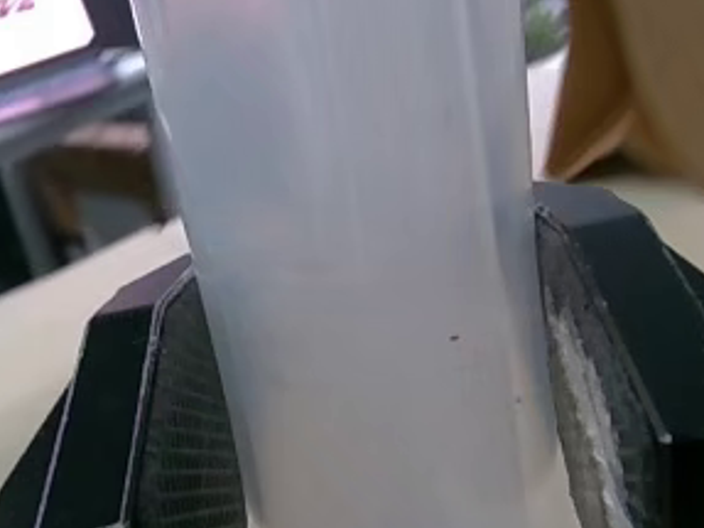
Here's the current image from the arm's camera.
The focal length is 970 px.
Q1. The surface at x=212, y=364 is how far from the camera?
Options: 9.2 centimetres | 4.7 centimetres | 18.3 centimetres | 2.4 centimetres
A1. 9.2 centimetres

Q2. The surface at x=523, y=187 is how far from the camera?
Options: 8.8 centimetres | 5.4 centimetres | 14.4 centimetres | 3.3 centimetres
A2. 8.8 centimetres

Q3. The surface at x=511, y=136 is how far from the camera?
Options: 8.5 centimetres | 5.1 centimetres
A3. 8.5 centimetres

